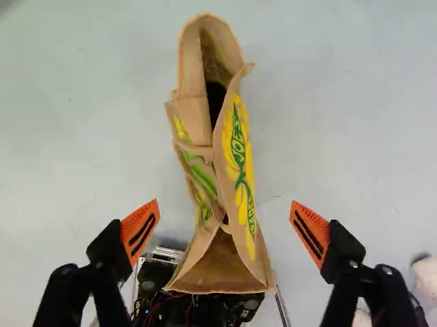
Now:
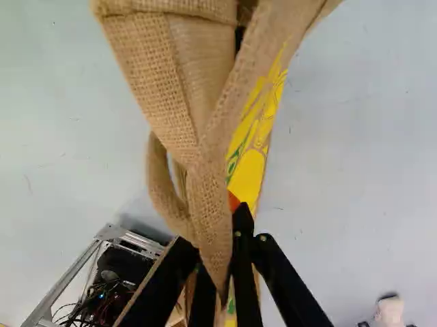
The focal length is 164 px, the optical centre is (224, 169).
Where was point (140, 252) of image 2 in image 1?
[169, 261]
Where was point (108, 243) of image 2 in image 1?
[143, 258]
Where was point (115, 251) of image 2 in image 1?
[149, 264]
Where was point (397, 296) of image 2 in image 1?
[429, 256]
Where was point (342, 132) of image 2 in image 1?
[307, 118]
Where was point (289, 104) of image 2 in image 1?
[255, 109]
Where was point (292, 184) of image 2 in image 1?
[281, 172]
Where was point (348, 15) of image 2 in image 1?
[277, 31]
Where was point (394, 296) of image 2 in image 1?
[426, 257]
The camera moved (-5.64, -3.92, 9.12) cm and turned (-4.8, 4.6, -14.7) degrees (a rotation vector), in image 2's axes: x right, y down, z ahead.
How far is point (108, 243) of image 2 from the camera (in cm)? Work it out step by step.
In image 1: (143, 258)
Lens distortion: small
Without the rotation = (143, 258) rotated by (4.8, -4.6, 14.7) degrees = (110, 220)
Parallax in y = 220 - 243 = -23 px
Pixels from centre = 220 - 169 = 51 px
Depth = (focal length * move down - pixels from centre * move ahead) / parallax = (164 * (-3.92) - 51 * 9.12) / (-23) = (-642.88 - 465.12) / (-23) = -1108 / (-23) = 48.2 cm
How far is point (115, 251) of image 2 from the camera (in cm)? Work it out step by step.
In image 1: (149, 264)
Lens distortion: small
Without the rotation = (149, 264) rotated by (4.8, -4.6, 14.7) degrees = (115, 227)
Parallax in y = 227 - 251 = -24 px
Pixels from centre = 227 - 169 = 58 px
Depth = (focal length * move down - pixels from centre * move ahead) / parallax = (164 * (-3.92) - 58 * 9.12) / (-24) = (-642.88 - 528.96) / (-24) = -1171.84 / (-24) = 48.8 cm
